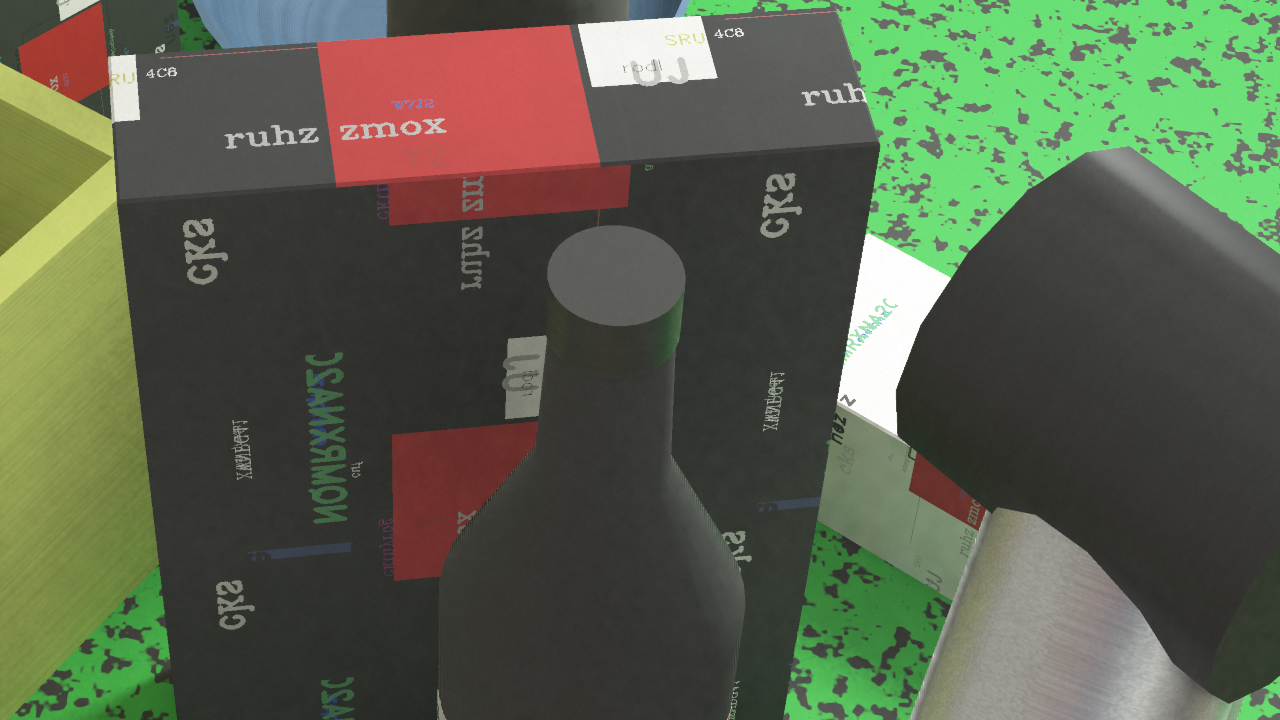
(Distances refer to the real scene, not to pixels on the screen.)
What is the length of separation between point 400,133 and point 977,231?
40.5 cm

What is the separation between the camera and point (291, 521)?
762 millimetres

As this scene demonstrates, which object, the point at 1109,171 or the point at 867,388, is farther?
the point at 867,388

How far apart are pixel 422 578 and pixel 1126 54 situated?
0.451m

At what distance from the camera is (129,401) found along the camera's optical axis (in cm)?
84.9

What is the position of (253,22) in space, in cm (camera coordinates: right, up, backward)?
(-14.9, 13.0, -107.1)

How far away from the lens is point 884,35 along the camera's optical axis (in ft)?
3.648

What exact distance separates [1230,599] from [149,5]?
1.841 feet

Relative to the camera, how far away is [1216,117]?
1.091 m

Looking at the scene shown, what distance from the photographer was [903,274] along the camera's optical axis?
938 mm

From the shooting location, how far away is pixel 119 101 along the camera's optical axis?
683 mm

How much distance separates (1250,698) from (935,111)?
28.6 centimetres

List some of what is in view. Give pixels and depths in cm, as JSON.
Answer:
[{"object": "box", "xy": [416, 318], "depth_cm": 70.9}]

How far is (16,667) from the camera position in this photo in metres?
0.862

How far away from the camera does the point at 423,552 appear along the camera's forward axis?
78.2cm

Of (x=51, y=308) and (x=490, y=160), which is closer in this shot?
(x=490, y=160)

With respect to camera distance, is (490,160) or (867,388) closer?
(490,160)

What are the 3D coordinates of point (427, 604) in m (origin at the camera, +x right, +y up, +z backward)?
(-0.061, -0.070, -0.800)
